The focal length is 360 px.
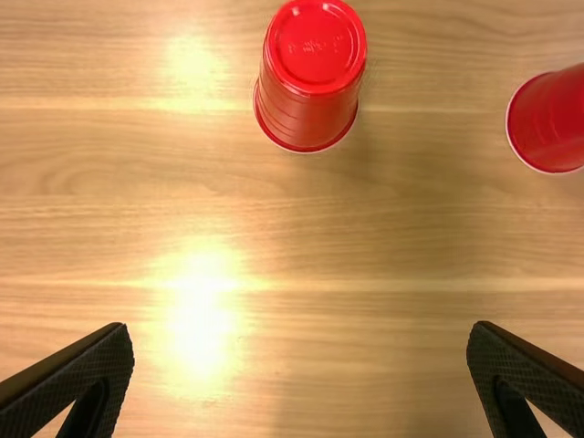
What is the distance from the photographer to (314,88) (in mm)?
212

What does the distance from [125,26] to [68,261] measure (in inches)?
8.52

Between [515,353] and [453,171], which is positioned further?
[453,171]

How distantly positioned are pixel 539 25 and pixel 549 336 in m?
0.29

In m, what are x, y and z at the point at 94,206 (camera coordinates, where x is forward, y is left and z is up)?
(0.318, 0.180, 0.010)

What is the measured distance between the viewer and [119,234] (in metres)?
0.32

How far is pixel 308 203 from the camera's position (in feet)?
1.06

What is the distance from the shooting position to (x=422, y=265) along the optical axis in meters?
0.33

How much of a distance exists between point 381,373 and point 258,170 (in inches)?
8.67

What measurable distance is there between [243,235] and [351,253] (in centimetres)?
10.0

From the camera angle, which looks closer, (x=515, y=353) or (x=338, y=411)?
(x=515, y=353)

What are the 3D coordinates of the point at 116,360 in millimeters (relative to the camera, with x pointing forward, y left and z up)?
(74, 37, -30)

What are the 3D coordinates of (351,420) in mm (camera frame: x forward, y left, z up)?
(332, -53, -190)

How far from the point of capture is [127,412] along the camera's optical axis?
0.33 m

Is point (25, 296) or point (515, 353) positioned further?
point (25, 296)

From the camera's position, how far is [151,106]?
0.32 meters

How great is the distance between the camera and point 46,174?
1.035ft

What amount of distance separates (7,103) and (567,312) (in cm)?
54.8

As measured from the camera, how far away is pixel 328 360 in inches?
12.97

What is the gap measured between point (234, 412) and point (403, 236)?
226 mm

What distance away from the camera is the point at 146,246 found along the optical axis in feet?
1.05
